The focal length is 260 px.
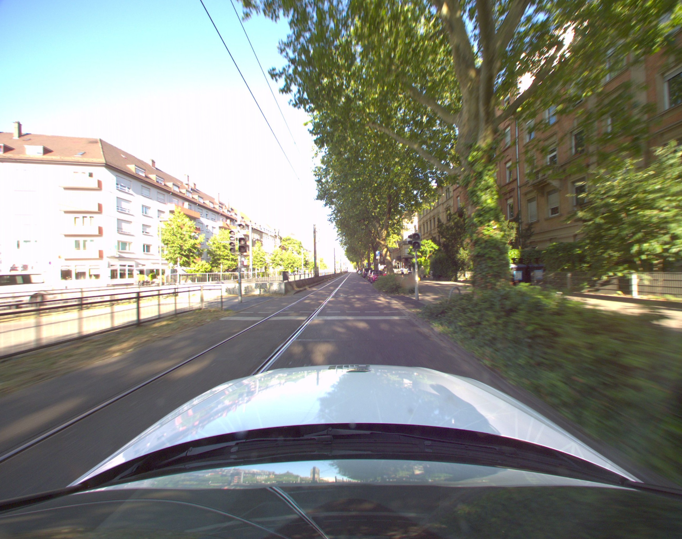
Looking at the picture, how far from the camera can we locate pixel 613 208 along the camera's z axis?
9.13 metres

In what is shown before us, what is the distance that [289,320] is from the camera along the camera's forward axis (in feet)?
23.2

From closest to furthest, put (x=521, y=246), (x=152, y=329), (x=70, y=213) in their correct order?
(x=152, y=329) < (x=521, y=246) < (x=70, y=213)

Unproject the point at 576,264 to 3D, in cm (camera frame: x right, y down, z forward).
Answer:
(1028, -17, 1138)

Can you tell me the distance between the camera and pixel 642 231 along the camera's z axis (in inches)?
326

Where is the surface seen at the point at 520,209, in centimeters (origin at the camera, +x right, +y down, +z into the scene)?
(1584, -520, 2314)

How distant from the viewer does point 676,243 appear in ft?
25.0

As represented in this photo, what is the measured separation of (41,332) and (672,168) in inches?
691

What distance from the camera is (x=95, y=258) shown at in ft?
104

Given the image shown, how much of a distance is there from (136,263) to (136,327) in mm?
39743

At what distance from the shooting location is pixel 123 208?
34890 millimetres

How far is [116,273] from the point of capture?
3354 cm

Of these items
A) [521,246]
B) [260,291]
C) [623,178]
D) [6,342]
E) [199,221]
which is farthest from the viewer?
[199,221]

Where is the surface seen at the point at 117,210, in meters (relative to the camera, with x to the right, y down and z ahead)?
(-30.43, -7.55, 33.97)

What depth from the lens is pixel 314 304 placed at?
1075 cm

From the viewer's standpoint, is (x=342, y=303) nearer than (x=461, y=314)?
No

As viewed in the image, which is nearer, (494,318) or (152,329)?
(494,318)

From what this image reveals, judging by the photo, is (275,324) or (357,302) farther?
(357,302)

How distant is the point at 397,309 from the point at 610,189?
28.0ft

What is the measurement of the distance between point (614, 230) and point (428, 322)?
760cm

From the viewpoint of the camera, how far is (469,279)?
679 centimetres

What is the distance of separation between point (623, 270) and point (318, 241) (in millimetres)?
25596

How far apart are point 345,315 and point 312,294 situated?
8.10 metres
